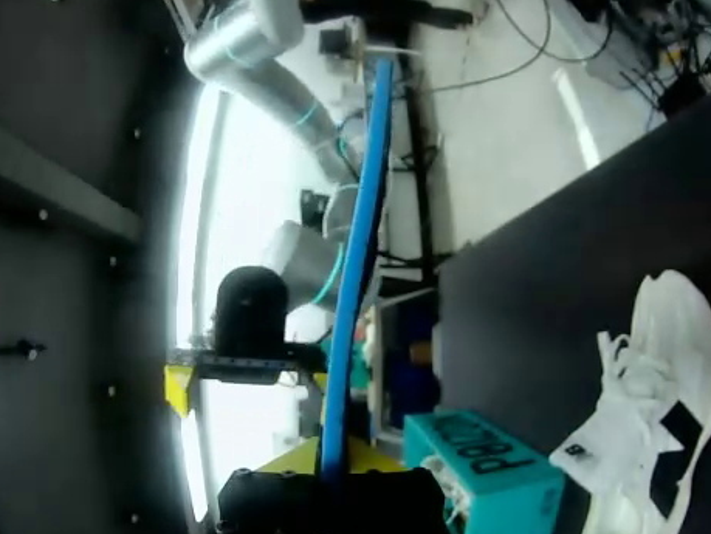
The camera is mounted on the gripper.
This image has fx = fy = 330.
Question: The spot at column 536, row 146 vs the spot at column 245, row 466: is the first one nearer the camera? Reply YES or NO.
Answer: YES

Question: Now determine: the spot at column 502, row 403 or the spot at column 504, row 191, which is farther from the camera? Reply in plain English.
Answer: Probably the spot at column 504, row 191.

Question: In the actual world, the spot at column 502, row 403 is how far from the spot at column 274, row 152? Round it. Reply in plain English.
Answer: I'd say 3.4 meters.

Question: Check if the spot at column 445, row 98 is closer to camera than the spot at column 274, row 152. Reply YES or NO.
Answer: YES

